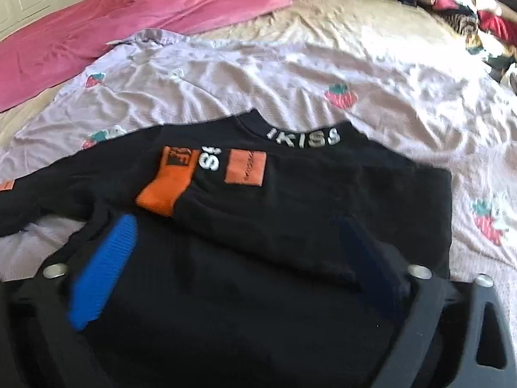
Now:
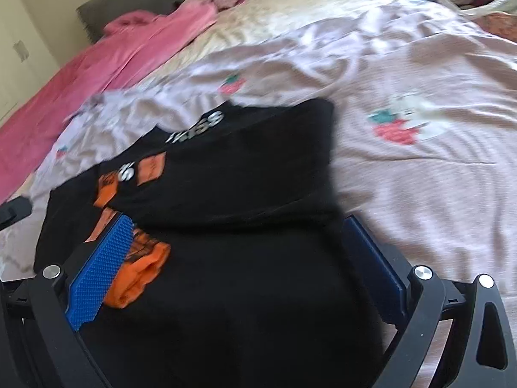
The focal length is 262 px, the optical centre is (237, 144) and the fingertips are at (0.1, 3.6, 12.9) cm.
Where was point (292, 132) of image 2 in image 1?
[422, 196]
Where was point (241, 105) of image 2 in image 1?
[365, 134]
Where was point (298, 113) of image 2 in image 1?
[430, 177]
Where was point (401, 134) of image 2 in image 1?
[492, 232]
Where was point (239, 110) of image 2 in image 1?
[363, 140]
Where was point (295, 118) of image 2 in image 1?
[426, 181]
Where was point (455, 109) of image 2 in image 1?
out of view
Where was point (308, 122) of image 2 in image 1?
[439, 192]
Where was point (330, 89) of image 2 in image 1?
[445, 157]
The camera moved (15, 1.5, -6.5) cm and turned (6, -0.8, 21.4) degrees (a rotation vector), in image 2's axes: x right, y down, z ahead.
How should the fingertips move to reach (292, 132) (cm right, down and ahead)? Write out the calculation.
In image 1: (422, 196)
Lens distortion: too large to triangulate
Depth ≈ 28.0 cm
Right of the camera = (x - centre x) × depth / focal length = (292 - 237) × 28.0 / 262 = 5.9 cm
Down from the camera = (y - centre y) × depth / focal length = (132 - 144) × 28.0 / 262 = -1.3 cm
Offset = (right, down, depth) - fingertips = (5.9, -1.3, 28.0) - (0.1, 3.6, 12.9) = (5.8, -4.9, 15.1) cm
Would closing now pinch that exact spot? no
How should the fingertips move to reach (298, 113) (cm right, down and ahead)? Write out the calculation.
In image 1: (430, 177)
Lens distortion: too large to triangulate
Depth ≈ 29.3 cm
Right of the camera ≈ 7.0 cm
Down from the camera ≈ -3.6 cm
Offset = (right, down, depth) - fingertips = (7.0, -3.6, 29.3) - (0.1, 3.6, 12.9) = (6.9, -7.2, 16.4) cm
Would closing now pinch that exact spot? no
